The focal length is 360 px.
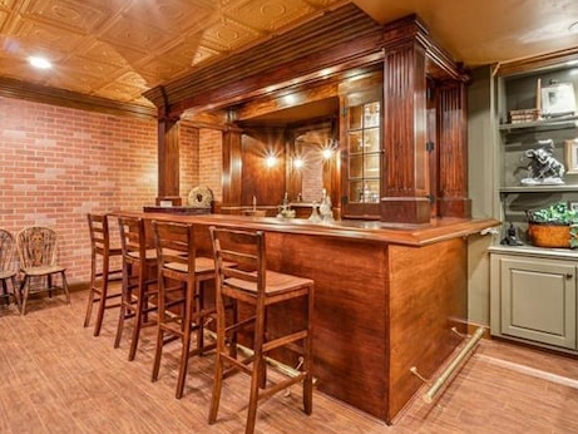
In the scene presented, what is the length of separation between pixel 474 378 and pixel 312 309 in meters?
1.36

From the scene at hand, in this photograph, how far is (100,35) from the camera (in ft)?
9.68

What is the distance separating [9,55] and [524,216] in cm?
502

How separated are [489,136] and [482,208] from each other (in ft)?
2.04

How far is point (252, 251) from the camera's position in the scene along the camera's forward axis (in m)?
2.51

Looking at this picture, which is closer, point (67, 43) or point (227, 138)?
point (67, 43)

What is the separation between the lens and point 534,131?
10.6ft

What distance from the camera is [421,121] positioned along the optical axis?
240 cm

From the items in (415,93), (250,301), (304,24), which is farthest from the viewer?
(304,24)

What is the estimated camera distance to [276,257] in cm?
243

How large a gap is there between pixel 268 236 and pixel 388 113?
113 cm

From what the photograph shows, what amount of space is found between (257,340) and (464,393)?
1.45 m

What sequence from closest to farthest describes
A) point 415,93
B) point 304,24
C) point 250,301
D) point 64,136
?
1. point 250,301
2. point 415,93
3. point 304,24
4. point 64,136

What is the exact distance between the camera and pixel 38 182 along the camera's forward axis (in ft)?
14.0

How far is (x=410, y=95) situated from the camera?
7.61 ft

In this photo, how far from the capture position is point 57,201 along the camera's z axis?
4410mm

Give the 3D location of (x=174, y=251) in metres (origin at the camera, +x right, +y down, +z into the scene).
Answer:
(-0.88, 0.26, 2.74)

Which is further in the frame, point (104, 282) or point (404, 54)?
point (104, 282)

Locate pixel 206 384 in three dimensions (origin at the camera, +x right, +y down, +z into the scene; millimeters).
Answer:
(-543, 1087, 2342)

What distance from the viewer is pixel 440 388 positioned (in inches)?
91.5

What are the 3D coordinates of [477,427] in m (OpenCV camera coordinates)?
(0.99, 1.11, 1.99)

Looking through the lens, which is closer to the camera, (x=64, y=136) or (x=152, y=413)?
(x=152, y=413)

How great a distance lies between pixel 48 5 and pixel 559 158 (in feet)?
13.7
